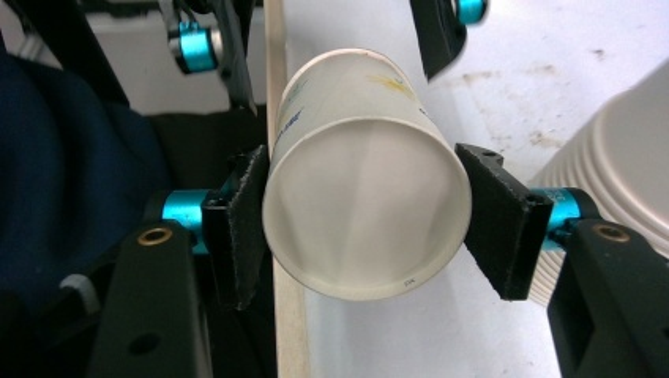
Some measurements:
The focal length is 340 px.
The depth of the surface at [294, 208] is 79 mm.
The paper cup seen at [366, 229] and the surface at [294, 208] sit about 18 mm from each other.
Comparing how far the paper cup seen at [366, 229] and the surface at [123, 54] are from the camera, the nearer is the paper cup seen at [366, 229].
